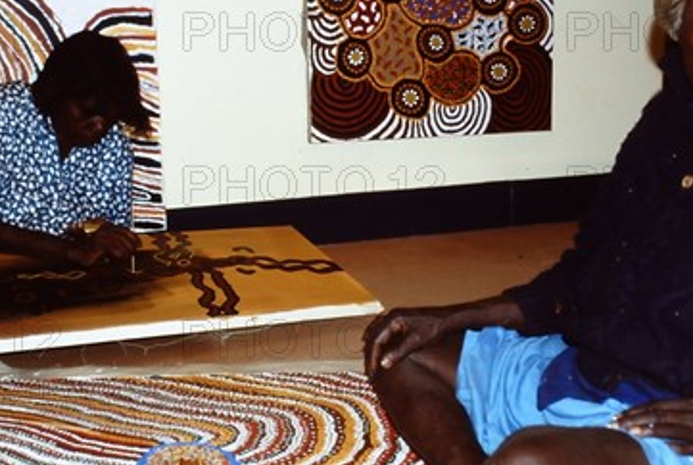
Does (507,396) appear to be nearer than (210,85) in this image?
Yes

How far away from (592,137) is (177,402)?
285 cm

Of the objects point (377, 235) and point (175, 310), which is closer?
point (175, 310)

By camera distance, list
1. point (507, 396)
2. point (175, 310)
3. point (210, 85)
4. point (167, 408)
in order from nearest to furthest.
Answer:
point (507, 396)
point (167, 408)
point (175, 310)
point (210, 85)

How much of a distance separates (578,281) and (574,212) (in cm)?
295

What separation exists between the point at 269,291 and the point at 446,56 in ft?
5.67

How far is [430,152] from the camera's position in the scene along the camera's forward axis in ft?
13.9

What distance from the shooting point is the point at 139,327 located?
258 cm

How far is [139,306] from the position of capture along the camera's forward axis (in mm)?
2702

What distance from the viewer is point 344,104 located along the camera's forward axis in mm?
4018

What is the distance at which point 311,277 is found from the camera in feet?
9.86

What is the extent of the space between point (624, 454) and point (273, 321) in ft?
5.03

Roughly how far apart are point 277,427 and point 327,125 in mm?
2076

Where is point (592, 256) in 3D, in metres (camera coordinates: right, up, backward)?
(0.45, -0.04, -1.71)

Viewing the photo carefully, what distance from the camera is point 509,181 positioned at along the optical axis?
4.38 m

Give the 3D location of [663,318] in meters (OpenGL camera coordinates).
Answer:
(0.47, -0.13, -1.39)

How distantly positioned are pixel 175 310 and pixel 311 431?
28.1 inches

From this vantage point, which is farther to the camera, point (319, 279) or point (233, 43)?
point (233, 43)

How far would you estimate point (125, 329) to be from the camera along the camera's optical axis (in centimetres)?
257

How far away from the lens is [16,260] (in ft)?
10.2

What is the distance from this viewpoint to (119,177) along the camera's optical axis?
10.6 ft

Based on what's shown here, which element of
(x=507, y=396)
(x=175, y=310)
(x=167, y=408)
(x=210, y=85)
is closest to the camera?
(x=507, y=396)

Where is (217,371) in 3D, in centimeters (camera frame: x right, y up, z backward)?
(-34, -37, -250)
